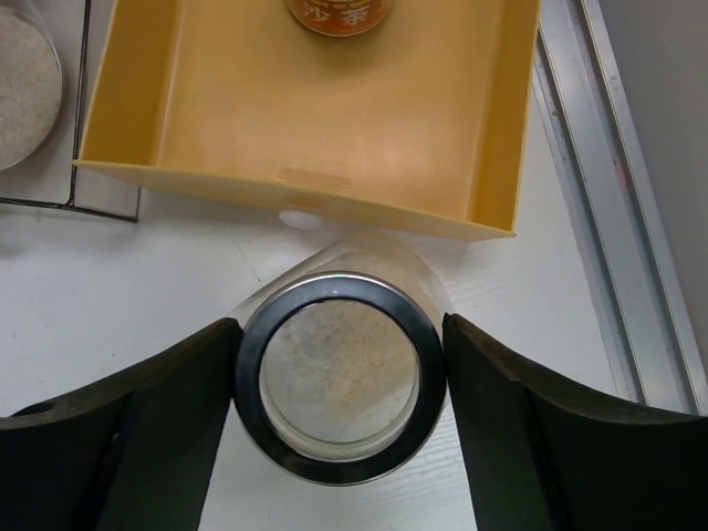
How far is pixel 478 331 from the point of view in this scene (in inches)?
4.93

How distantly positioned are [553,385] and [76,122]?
25.6cm

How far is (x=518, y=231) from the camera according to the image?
24.5 centimetres

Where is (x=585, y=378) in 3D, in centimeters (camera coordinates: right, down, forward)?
(12.9, 6.2, 24.4)

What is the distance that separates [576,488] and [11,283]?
0.919ft

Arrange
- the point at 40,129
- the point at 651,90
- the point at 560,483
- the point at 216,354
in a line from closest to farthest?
the point at 560,483
the point at 216,354
the point at 40,129
the point at 651,90

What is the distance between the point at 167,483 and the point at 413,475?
0.589 feet

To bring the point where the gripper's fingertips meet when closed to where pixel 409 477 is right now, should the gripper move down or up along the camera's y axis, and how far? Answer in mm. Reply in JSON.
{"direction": "down", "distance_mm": 97}

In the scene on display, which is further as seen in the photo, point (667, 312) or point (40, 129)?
point (667, 312)

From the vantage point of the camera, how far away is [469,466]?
11.8 cm

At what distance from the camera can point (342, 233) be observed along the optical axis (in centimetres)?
24.1

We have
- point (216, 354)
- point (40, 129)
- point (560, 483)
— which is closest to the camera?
point (560, 483)

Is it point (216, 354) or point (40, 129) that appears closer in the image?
point (216, 354)

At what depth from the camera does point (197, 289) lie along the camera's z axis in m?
0.238

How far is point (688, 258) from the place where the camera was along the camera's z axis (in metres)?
0.260

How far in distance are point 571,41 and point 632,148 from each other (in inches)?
2.89

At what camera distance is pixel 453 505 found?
0.799 ft

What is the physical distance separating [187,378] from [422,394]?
0.067 m

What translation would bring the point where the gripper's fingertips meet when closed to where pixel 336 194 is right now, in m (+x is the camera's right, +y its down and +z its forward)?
(-0.002, -0.048, 0.021)

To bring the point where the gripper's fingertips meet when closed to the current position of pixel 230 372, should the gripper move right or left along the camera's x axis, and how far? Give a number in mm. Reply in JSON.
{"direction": "left", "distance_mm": 35}

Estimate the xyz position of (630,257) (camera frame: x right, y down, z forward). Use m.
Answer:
(0.164, -0.007, 0.260)

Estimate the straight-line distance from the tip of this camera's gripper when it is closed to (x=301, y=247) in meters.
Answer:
0.099

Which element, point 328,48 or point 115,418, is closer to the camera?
point 115,418

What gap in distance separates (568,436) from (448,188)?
19.2cm

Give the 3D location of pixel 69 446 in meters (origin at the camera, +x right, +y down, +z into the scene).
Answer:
(-0.041, 0.026, 0.062)

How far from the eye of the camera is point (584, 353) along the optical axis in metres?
0.244

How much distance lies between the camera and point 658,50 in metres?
0.245
